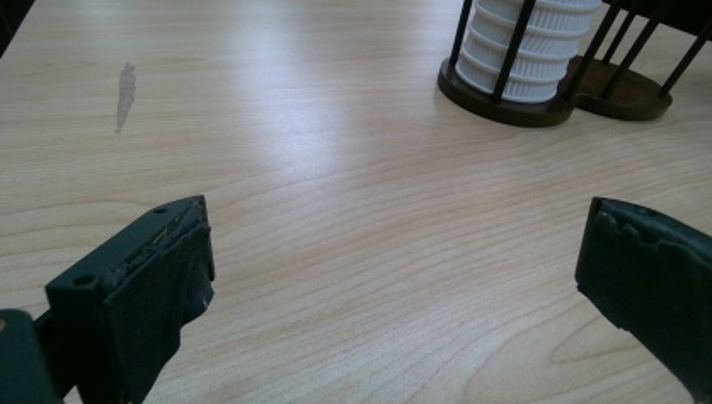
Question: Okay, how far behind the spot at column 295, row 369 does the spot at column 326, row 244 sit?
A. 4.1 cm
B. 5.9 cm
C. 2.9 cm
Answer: A

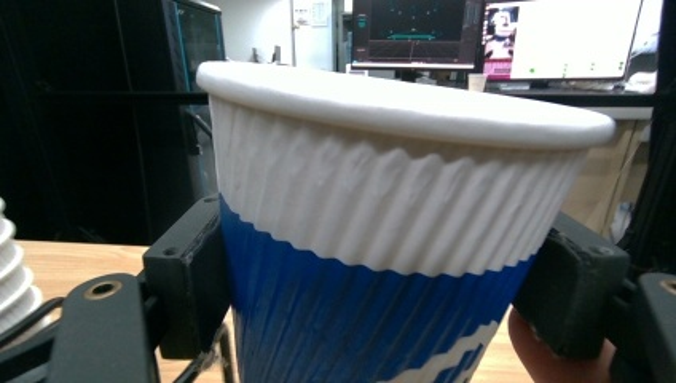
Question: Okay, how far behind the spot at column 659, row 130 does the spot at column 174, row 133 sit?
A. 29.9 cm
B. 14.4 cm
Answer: A

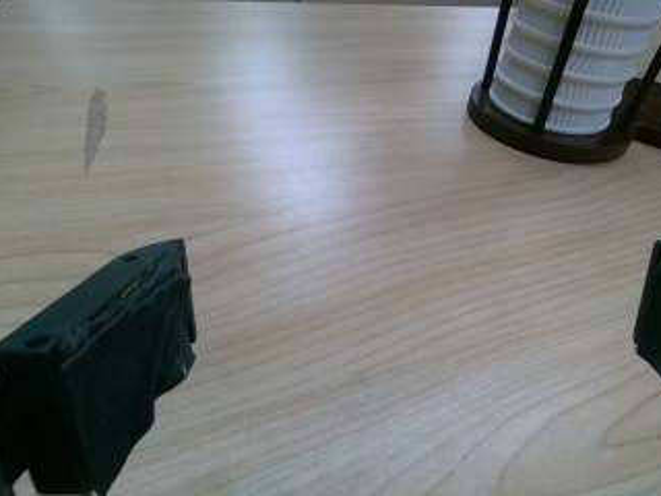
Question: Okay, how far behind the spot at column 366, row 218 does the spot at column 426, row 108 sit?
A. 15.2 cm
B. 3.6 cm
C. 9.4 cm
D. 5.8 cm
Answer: C

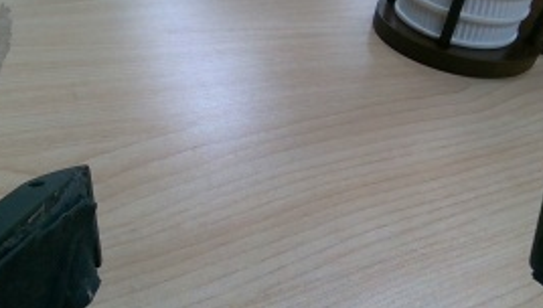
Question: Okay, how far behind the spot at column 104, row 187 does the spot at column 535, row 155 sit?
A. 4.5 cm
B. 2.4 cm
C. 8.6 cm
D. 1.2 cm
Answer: A

